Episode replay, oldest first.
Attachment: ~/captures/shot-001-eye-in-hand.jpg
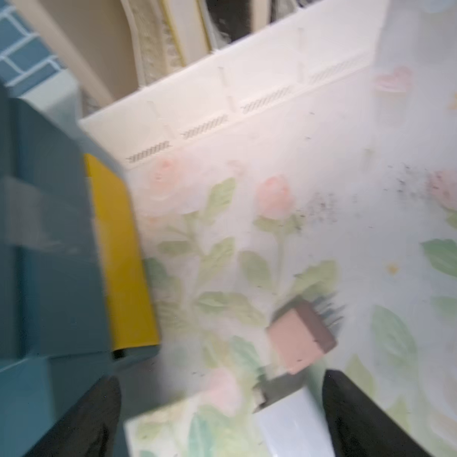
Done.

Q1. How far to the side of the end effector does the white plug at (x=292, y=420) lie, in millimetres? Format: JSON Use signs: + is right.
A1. {"right_mm": 67}

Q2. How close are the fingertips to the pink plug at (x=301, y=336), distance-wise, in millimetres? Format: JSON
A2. {"answer_mm": 140}

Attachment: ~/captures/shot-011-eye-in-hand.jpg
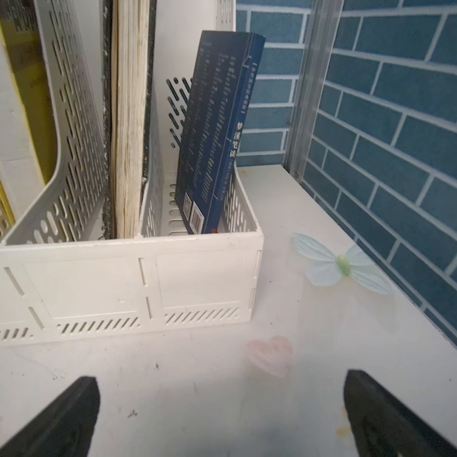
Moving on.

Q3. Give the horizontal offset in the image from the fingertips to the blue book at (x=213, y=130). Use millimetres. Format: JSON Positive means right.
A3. {"right_mm": -1}

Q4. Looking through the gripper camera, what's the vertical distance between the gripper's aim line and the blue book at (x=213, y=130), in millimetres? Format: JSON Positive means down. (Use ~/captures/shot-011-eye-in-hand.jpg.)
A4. {"down_mm": -62}

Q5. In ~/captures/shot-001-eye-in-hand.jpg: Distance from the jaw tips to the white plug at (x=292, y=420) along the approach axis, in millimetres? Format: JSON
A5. {"answer_mm": 68}

